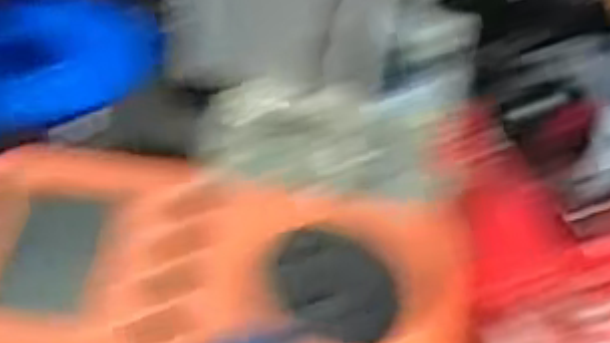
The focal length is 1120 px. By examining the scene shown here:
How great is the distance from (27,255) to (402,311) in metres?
0.094

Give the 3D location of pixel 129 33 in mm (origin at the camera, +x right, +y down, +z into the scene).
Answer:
(-58, -46, 379)

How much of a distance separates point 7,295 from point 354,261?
84 mm

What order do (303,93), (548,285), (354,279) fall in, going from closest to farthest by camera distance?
(354,279), (548,285), (303,93)

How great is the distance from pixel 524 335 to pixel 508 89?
13.6cm

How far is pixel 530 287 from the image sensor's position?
331 millimetres

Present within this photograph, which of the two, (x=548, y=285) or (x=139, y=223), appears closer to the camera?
(x=139, y=223)

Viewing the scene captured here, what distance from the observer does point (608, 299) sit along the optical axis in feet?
1.080

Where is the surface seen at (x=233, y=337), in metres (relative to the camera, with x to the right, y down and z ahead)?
(-0.017, 0.039, 0.265)

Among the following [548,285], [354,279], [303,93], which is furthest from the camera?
[303,93]

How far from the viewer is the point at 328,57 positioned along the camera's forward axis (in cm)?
40.3

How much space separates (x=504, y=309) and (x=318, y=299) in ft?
0.255

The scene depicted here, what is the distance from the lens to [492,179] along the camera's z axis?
35.4 centimetres

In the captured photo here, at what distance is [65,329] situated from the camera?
26.5cm

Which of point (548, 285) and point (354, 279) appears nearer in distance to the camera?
point (354, 279)

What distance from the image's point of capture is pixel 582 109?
38.6cm

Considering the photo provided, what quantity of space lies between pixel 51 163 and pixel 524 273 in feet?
0.460

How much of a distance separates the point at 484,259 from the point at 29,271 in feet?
0.436

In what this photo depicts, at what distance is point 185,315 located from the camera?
270mm

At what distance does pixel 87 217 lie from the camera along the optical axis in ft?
0.966

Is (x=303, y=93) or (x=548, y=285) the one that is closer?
(x=548, y=285)

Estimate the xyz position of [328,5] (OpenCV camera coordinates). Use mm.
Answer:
(8, -59, 401)

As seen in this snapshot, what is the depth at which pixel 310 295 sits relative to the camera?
273 millimetres
